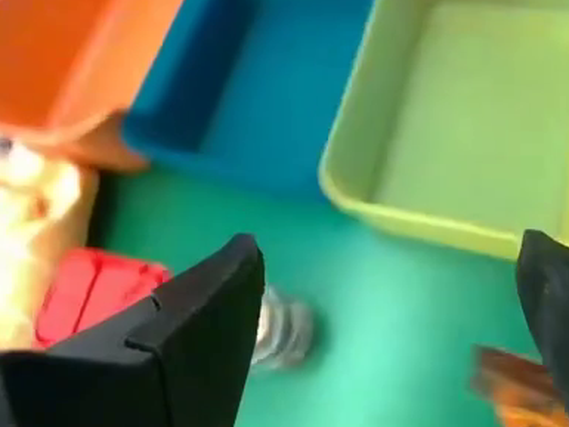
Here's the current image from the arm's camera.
In this image, how far are the gripper's fingertips from the brown packet at pixel (510, 384)? Roughly is fine.
Answer: About 69 mm
In this image, how far are the gripper's fingertips from the tiny jar at pixel (277, 327)? Roughly is fine.
Answer: About 163 mm
In this image, how far are the gripper's fingertips from the loose pink box at pixel (89, 296)? Roughly is fine.
Answer: About 185 mm
